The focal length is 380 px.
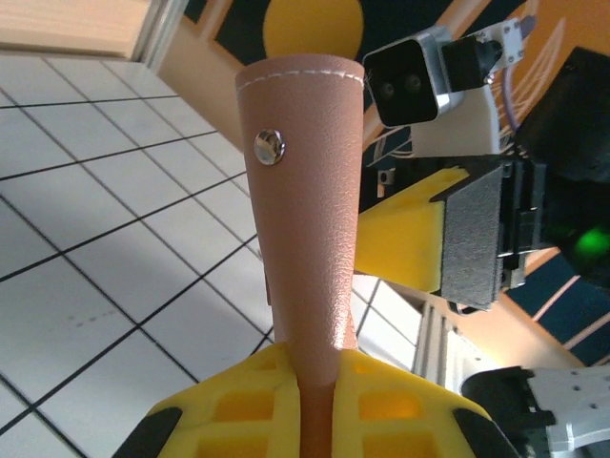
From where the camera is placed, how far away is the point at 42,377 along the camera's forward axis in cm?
27.5

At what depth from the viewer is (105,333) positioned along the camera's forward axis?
0.323 metres

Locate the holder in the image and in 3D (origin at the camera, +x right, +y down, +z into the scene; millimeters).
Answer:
[305, 192], at (0, -7, 69)

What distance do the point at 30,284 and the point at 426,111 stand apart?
13.16 inches

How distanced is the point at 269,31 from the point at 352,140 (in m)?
0.678

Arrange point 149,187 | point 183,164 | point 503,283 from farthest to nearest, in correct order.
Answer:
1. point 183,164
2. point 149,187
3. point 503,283

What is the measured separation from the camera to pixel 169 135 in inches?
23.22

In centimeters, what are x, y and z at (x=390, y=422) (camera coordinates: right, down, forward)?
(1.4, 3.1, 6.1)

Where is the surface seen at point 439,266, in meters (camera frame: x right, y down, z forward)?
(0.050, 0.013, 0.138)

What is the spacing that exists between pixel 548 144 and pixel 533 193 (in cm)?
6.0

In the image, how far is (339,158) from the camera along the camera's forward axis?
7.1 cm

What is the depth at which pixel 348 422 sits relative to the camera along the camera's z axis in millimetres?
61

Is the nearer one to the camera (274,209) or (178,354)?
(274,209)

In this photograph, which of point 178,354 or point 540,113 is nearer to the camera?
point 540,113

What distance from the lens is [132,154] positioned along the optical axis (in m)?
0.506

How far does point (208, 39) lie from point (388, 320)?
1.962 feet

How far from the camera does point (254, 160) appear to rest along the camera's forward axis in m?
0.072

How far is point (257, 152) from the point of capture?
0.232ft
